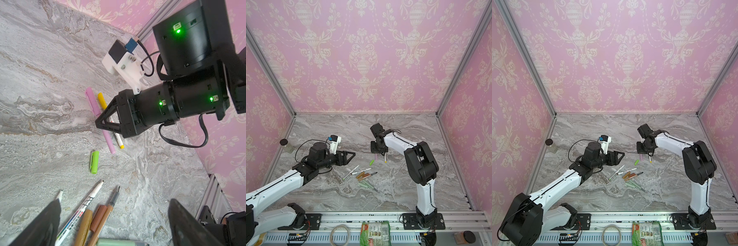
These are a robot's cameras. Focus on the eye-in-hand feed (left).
from the fingertips, is the stubby brown cap at (97, 218) under 10 centimetres away
=> No.
